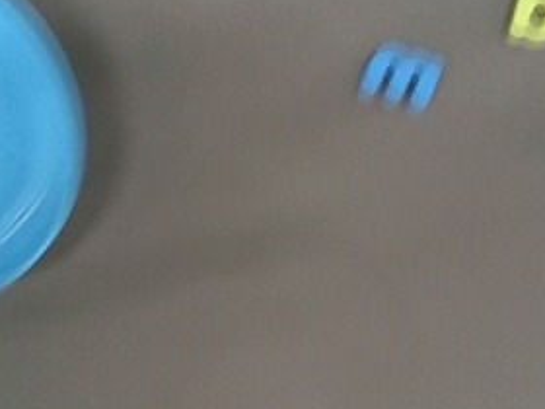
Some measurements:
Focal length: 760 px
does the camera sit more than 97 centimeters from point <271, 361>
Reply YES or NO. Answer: NO
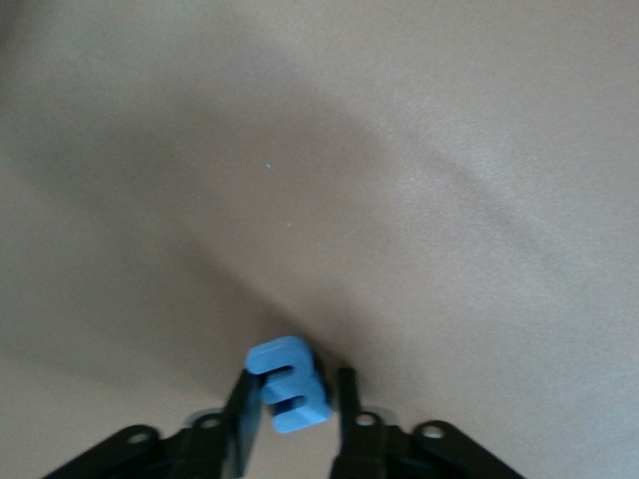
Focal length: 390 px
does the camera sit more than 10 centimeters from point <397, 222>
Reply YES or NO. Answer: YES
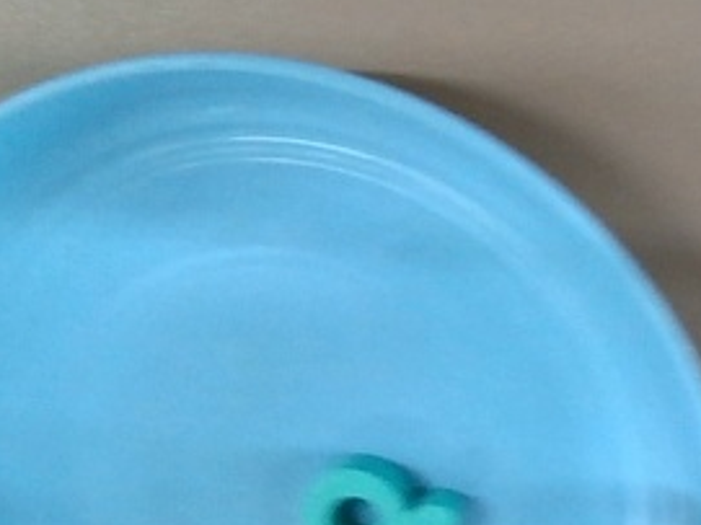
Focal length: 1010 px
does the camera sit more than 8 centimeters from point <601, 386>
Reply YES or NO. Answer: YES
